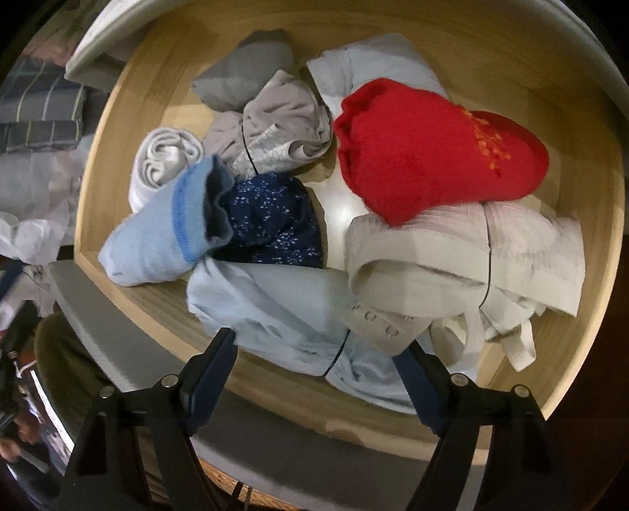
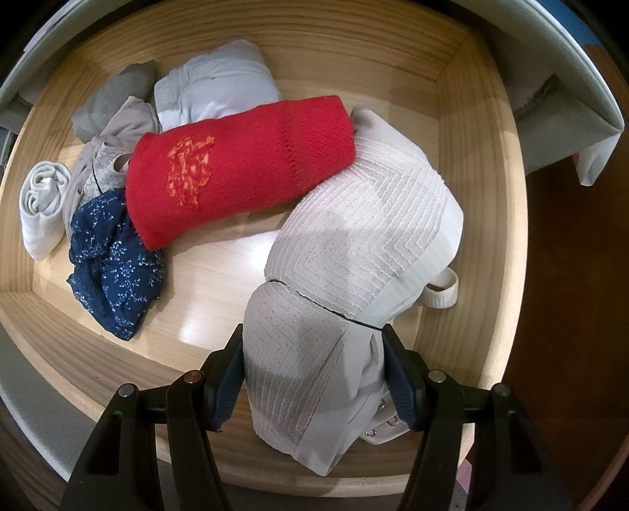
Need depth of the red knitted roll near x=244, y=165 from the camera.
Roughly 89 mm.
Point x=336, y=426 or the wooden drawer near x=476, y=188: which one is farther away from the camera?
The wooden drawer near x=476, y=188.
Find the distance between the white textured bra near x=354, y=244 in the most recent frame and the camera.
Roughly 92 mm.
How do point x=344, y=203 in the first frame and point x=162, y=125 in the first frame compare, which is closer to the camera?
Point x=344, y=203 in the first frame.
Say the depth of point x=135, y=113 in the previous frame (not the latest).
Roughly 155 mm.
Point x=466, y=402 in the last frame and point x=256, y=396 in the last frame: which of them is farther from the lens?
Point x=256, y=396 in the last frame.
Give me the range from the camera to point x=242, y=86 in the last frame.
Roughly 108 mm.
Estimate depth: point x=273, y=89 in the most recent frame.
Roughly 116 mm.
